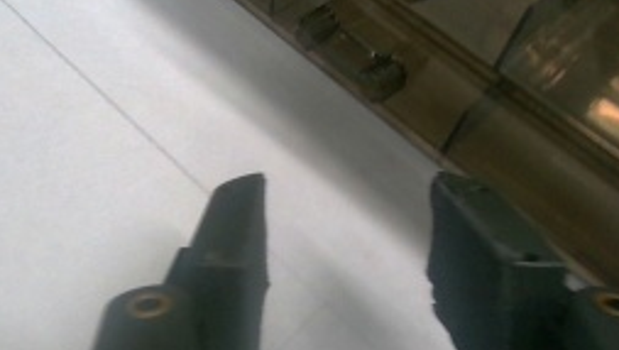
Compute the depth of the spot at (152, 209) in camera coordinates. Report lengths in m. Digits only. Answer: 0.136
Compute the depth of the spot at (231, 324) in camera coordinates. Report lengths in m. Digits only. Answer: 0.070
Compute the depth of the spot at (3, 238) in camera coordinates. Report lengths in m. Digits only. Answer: 0.127
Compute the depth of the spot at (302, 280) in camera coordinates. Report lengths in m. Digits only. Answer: 0.130
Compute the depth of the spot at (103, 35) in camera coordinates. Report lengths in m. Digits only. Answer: 0.166
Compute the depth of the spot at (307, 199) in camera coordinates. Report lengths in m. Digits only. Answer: 0.143
